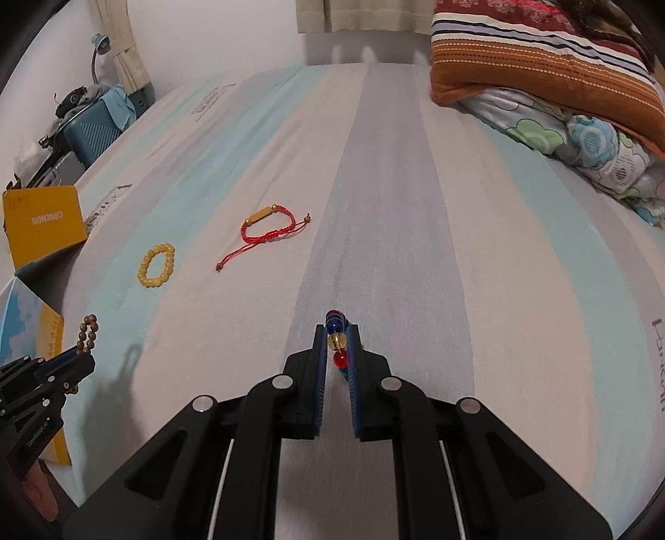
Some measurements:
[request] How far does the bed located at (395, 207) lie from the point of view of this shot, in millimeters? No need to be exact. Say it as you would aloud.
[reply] Two hundred ninety-one millimetres
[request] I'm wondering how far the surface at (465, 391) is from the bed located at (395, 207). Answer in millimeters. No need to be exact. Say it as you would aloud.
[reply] Two hundred twelve millimetres
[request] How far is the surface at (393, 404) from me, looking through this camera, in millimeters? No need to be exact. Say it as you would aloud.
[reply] Sixty-eight millimetres
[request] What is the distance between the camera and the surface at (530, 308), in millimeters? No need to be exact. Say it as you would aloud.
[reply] One hundred ninety-eight millimetres
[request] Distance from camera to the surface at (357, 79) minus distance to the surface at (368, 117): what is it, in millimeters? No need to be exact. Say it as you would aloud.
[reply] One hundred fifty millimetres
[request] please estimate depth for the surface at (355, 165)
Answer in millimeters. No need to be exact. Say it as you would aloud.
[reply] Three hundred fifty-three millimetres
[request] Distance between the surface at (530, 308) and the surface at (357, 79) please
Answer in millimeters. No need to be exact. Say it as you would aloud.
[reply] Seven hundred fifty-nine millimetres
